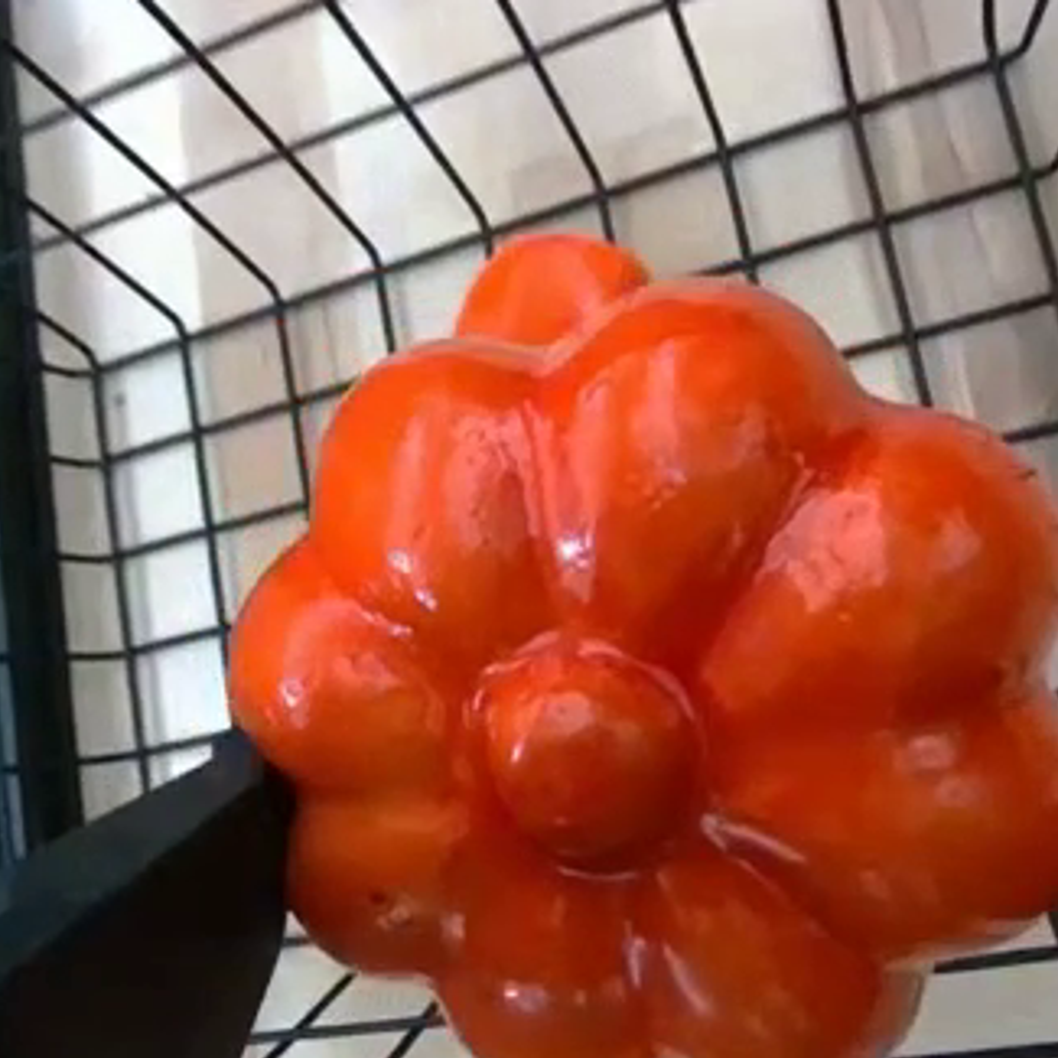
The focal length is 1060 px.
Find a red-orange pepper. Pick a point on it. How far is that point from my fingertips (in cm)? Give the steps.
Where the fingertips would meet: pixel (676, 781), depth: about 11.0 cm
Red-orange pepper: pixel (649, 682), depth: about 8.6 cm
Ahead = object depth - fingertip depth = 8.6 - 11.0 = -2.4 cm
Right of the fingertips: about -0.4 cm
Down from the fingertips: about -1.2 cm
Distance = sqrt(ahead^2 + right^2 + down^2) = sqrt((-2.4)^2 + (-0.4)^2 + (-1.2)^2) = 2.7 cm
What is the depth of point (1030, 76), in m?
0.210
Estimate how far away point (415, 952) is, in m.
0.093
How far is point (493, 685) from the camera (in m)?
0.088
